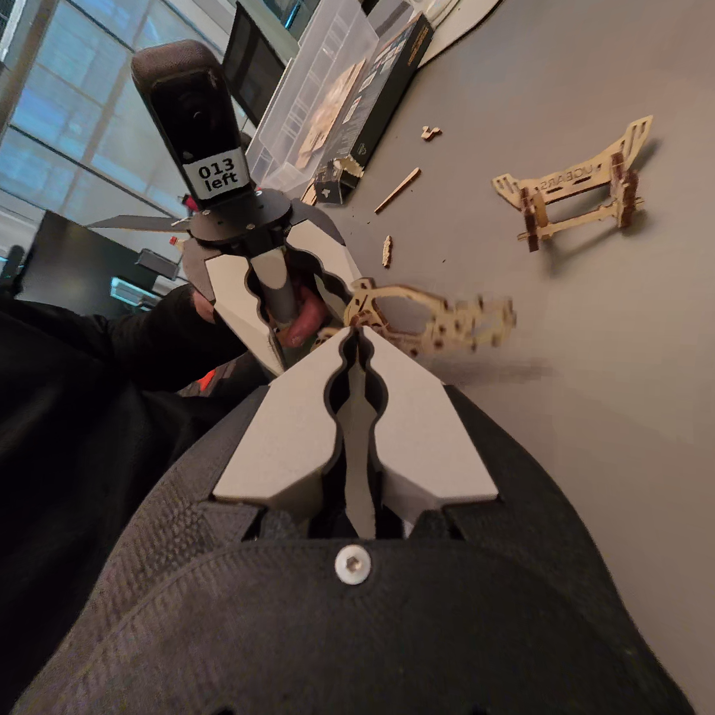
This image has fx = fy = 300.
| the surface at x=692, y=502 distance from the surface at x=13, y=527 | 0.308 m. |
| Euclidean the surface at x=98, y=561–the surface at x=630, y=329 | 0.299 m. |
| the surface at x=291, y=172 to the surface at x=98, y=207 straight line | 5.076 m. |
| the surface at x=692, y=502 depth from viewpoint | 0.081 m. |
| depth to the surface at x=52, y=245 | 2.837 m. |
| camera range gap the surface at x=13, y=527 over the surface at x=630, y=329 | 0.066 m. |
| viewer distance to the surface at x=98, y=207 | 3.990 m. |
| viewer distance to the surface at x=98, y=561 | 0.184 m. |
